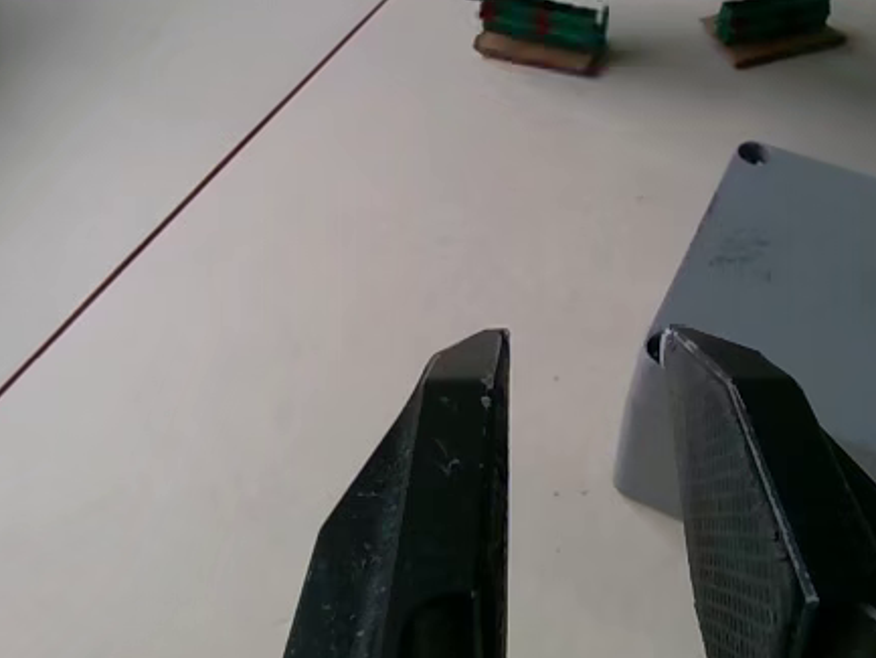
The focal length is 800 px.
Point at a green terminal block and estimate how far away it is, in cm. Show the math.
Pixel: (798, 11)
Edges: (715, 28), (830, 4)
Span in the image = √((830 - 715)² + (28 - 4)²) = 117 px
Actual span ≈ 4.6 cm
Distance = focal length × actual span / span in the image = 800 × 4.6 / 117 = 31.5 cm
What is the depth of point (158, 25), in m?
0.316
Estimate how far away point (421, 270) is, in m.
0.240
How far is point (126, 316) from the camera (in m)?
0.229
